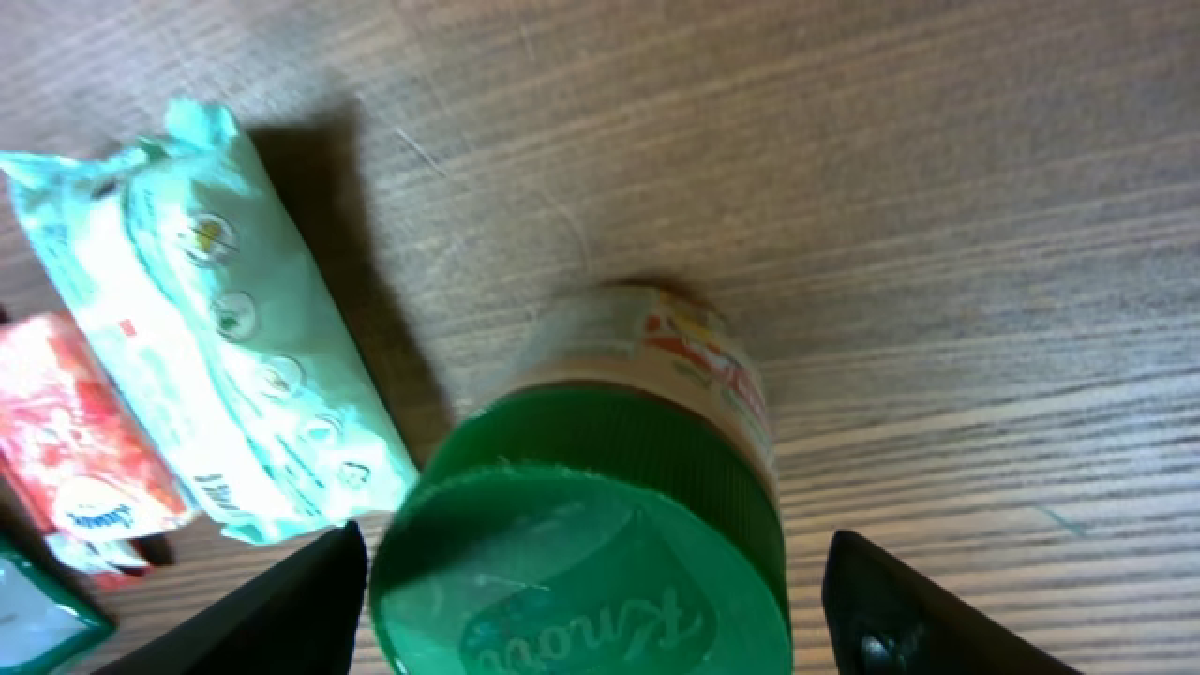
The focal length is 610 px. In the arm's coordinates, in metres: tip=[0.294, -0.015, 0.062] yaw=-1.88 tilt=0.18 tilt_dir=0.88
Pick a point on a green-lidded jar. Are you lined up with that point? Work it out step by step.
Green-lidded jar: at (704, 377)
Where the gripper would land: (592, 559)
Offset right in the image ≈ 0.016 m
Offset up in the image ≈ 0.019 m
Image right, in the arm's axes = (cos(yaw), sin(yaw)) = (cos(-1.88), sin(-1.88)) = (-0.304, -0.953)
Image up, in the arm's axes = (-sin(yaw), cos(yaw)) = (0.953, -0.304)
Move = offset right × image right + offset up × image up = 0.016 × (-0.304, -0.953) + 0.019 × (0.953, -0.304) = (0.013, -0.021) m
Goal = tip + move = (0.294, -0.015) + (0.013, -0.021) = (0.307, -0.036) m
Length of the move = √(0.013² + (-0.021)²) = 0.025 m
Lined up (within 0.02 m)? 0.025 ≥ 0.02, so no
